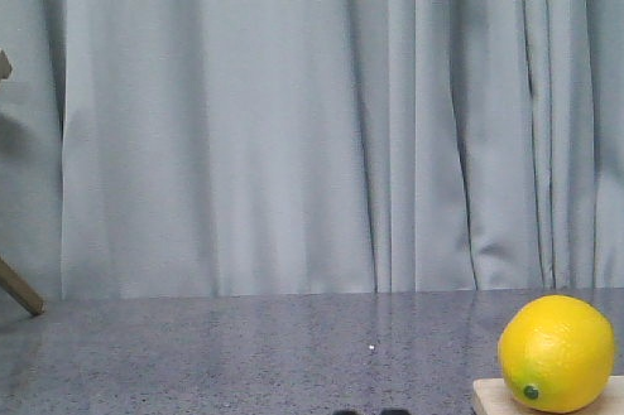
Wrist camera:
Input: Can the hand, opened 100 millimeters, get around the lemon?
Output: Yes.
Input: What distance separates the lemon from the camera? A rough figure will do.
Output: 360 millimeters.
